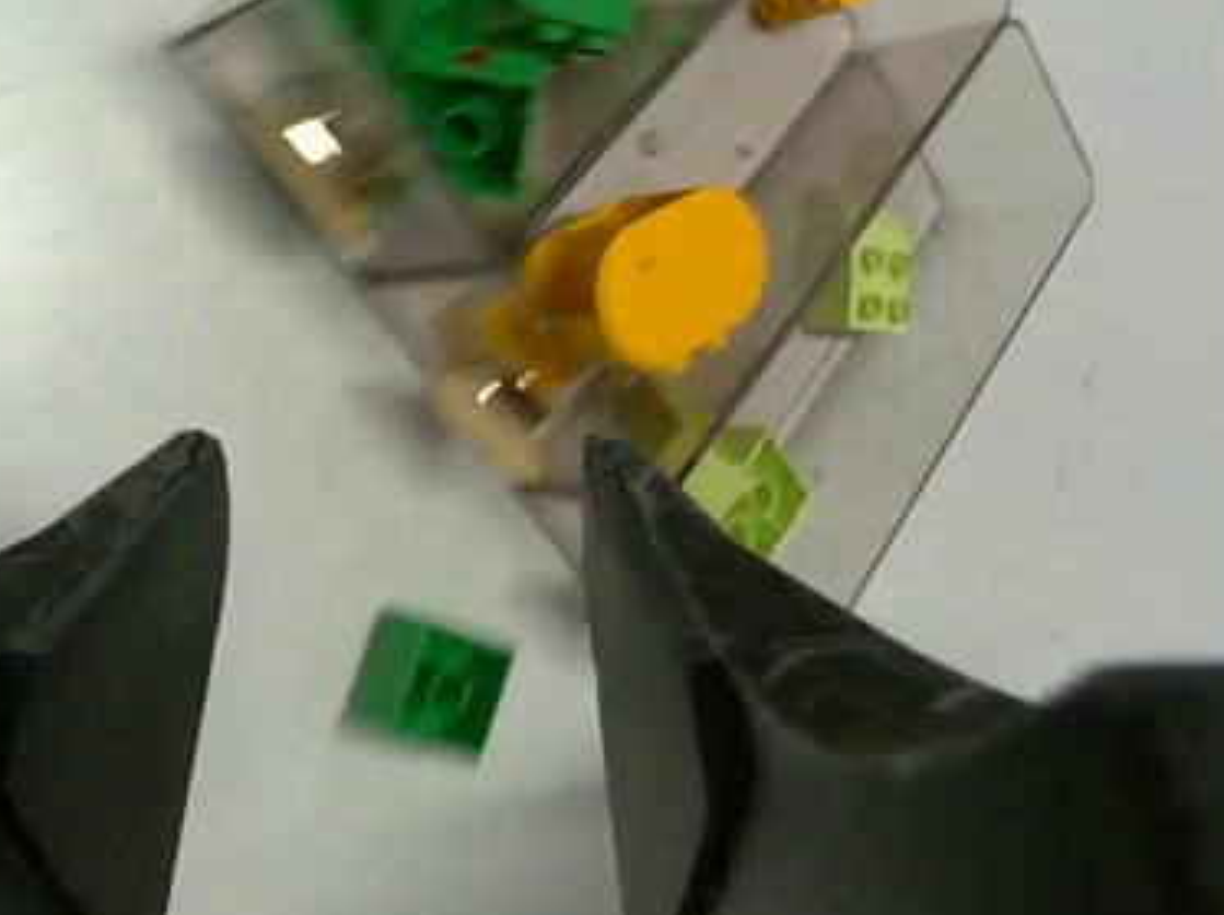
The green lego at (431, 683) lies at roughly 33.3 cm from the camera.
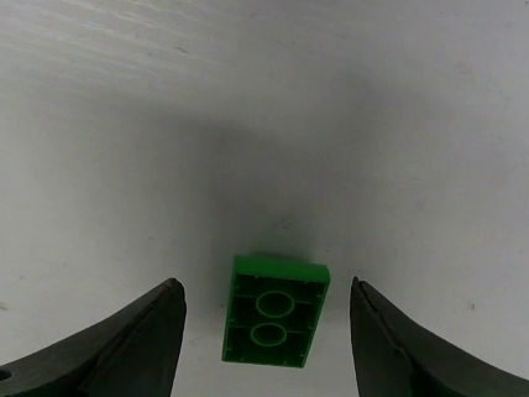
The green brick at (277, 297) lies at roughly 16.8 cm from the camera.
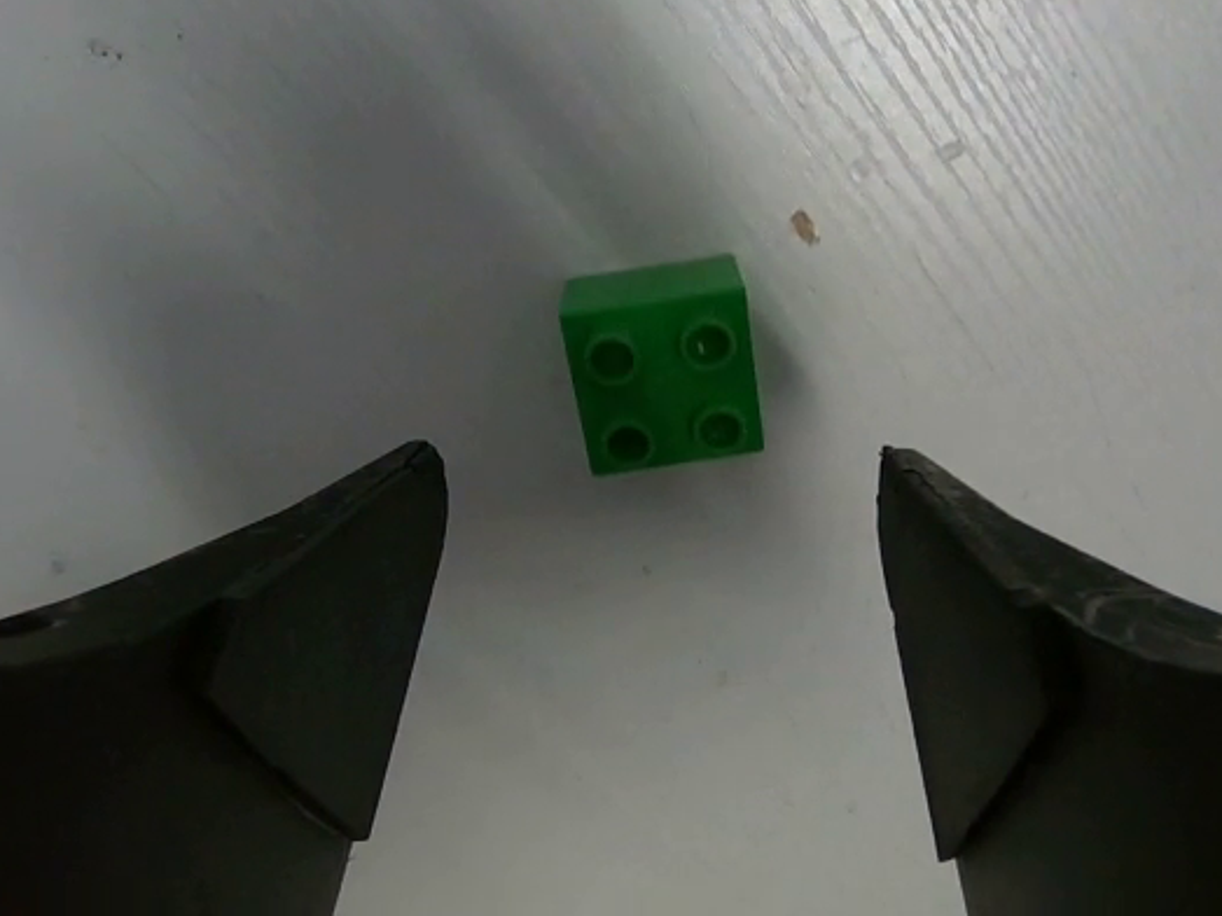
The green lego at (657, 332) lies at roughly 15.3 cm from the camera.
